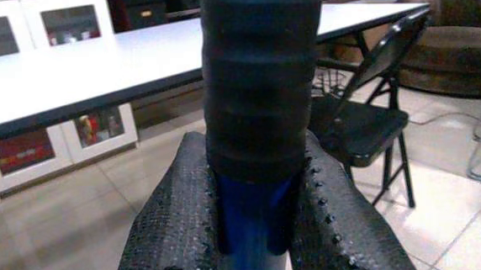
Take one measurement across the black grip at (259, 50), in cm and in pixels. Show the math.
Actual size ≈ 2.2 cm
Opposite edges: (203, 50), (314, 50)
Apparent size = 314 − 203 = 111 px
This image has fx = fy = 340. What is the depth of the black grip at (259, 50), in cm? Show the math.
Distance = focal length × actual size ÷ apparent size = 340 × 2.2 ÷ 111 = 6.7 cm
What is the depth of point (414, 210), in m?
1.128
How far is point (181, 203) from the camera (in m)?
0.064
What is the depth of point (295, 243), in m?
0.075
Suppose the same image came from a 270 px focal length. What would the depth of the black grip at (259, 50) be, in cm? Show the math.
Distance = focal length × actual size ÷ apparent size = 270 × 2.2 ÷ 111 = 5.4 cm
